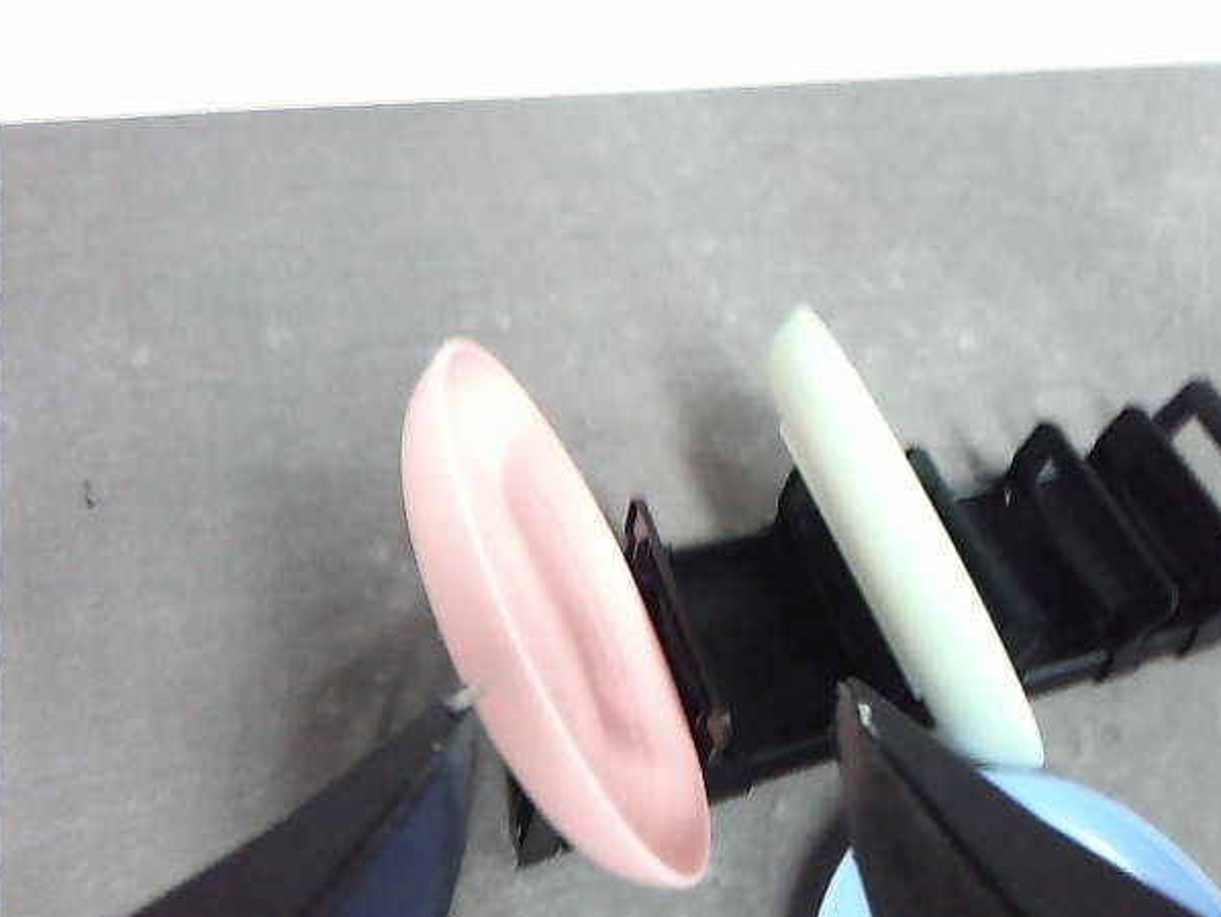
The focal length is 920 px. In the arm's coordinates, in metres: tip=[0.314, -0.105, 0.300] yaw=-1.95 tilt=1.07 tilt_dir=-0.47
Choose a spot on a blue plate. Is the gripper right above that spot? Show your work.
Blue plate: at (1107, 828)
Going straight down, the gripper lands: below the image
Gap right in the image ≈ 0.231 m
Gap up in the image ≈ 0.091 m
Image right, in the arm's axes = (cos(yaw), sin(yaw)) = (cos(-1.95), sin(-1.95)) = (-0.370, -0.929)
Image up, in the arm's axes = (-sin(yaw), cos(yaw)) = (0.929, -0.370)
Move = gap right * image right + gap up * image up = 0.231 * (-0.370, -0.929) + 0.091 * (0.929, -0.370) = (-0.001, -0.248) m
New position = tip + move = (0.314, -0.105) + (-0.001, -0.248) = (0.313, -0.353) m
Distance to move = sqrt((-0.001)^2 + (-0.248)^2) = 0.248 m
Lined up (within 0.02 m)? 0.248 >= 0.02, so no
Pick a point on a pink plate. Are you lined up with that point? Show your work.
Pink plate: at (546, 628)
Going straight down, the gripper lands: below the image
Gap right in the image ≈ -0.014 m
Gap up in the image ≈ 0.141 m
Image right, in the arm's axes = (cos(yaw), sin(yaw)) = (cos(-1.95), sin(-1.95)) = (-0.370, -0.929)
Image up, in the arm's axes = (-sin(yaw), cos(yaw)) = (0.929, -0.370)
Move = gap right * image right + gap up * image up = -0.014 * (-0.370, -0.929) + 0.141 * (0.929, -0.370) = (0.136, -0.039) m
New position = tip + move = (0.314, -0.105) + (0.136, -0.039) = (0.450, -0.144) m
Distance to move = sqrt(0.136^2 + (-0.039)^2) = 0.141 m
Lined up (within 0.02 m)? 0.141 >= 0.02, so no
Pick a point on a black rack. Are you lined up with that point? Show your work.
Black rack: at (1107, 562)
Going straight down, the gripper lands: below the image
Gap right in the image ≈ 0.258 m
Gap up in the image ≈ 0.214 m
Image right, in the arm's axes = (cos(yaw), sin(yaw)) = (cos(-1.95), sin(-1.95)) = (-0.370, -0.929)
Image up, in the arm's axes = (-sin(yaw), cos(yaw)) = (0.929, -0.370)
Move = gap right * image right + gap up * image up = 0.258 * (-0.370, -0.929) + 0.214 * (0.929, -0.370) = (0.103, -0.319) m
New position = tip + move = (0.314, -0.105) + (0.103, -0.319) = (0.417, -0.424) m
Distance to move = sqrt(0.103^2 + (-0.319)^2) = 0.335 m
Lined up (within 0.02 m)? 0.335 >= 0.02, so no
